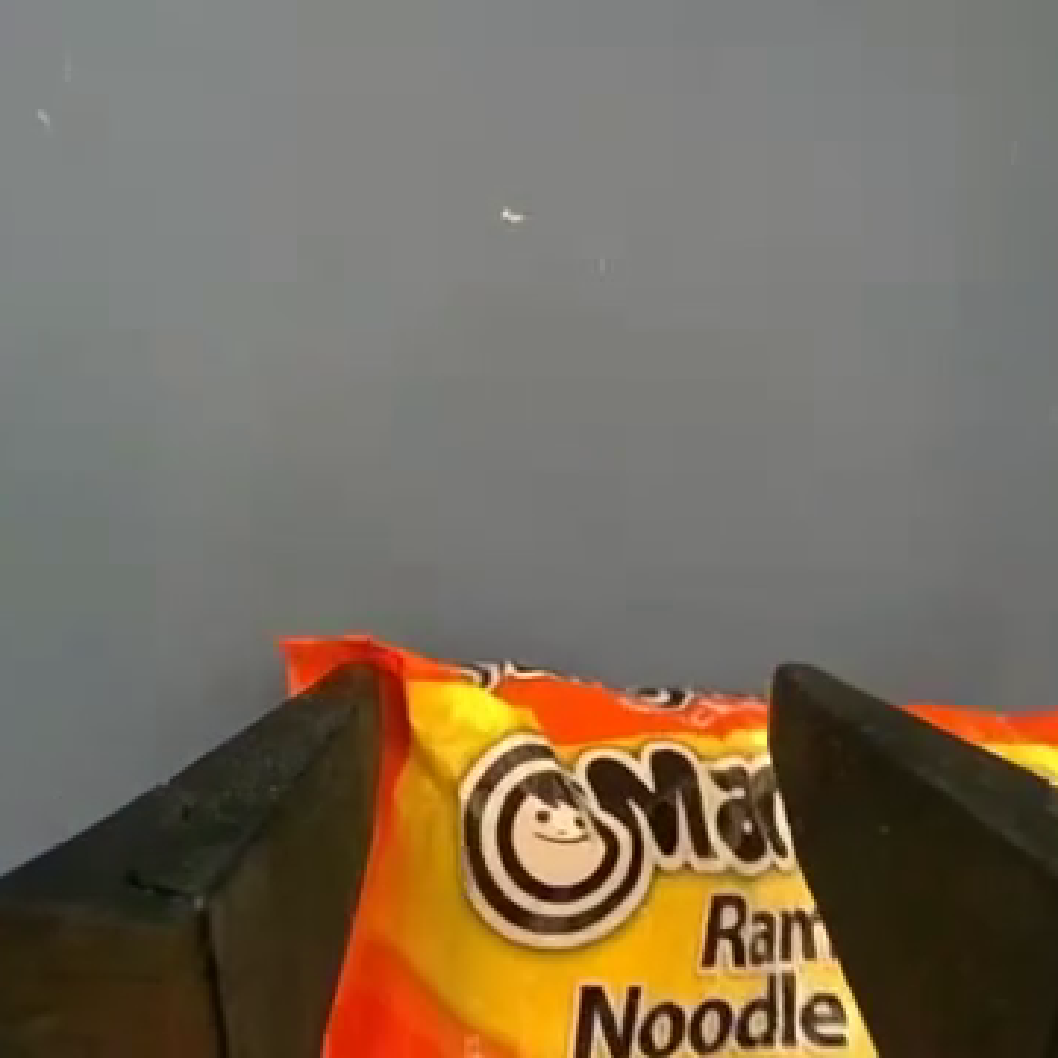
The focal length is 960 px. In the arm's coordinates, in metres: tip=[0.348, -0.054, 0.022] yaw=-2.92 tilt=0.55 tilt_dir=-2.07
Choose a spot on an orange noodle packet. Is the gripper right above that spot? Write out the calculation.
Orange noodle packet: pixel (677, 865)
Spot straight below the gripper: (581, 703)
Gap right in the image ≈ 0.009 m
Gap up in the image ≈ -0.018 m
Image right, in the arm's axes = (cos(yaw), sin(yaw)) = (cos(-2.92), sin(-2.92)) = (-0.976, -0.220)
Image up, in the arm's axes = (-sin(yaw), cos(yaw)) = (0.220, -0.976)
Move = gap right · image right + gap up · image up = 0.009 · (-0.976, -0.220) + (-0.018) · (0.220, -0.976) = (-0.013, 0.016) m
Target = tip + move = (0.348, -0.054) + (-0.013, 0.016) = (0.335, -0.038) m
Distance to move = √((-0.013)² + 0.016²) = 0.021 m
Lined up (within 0.02 m)? 0.021 ≥ 0.02, so no
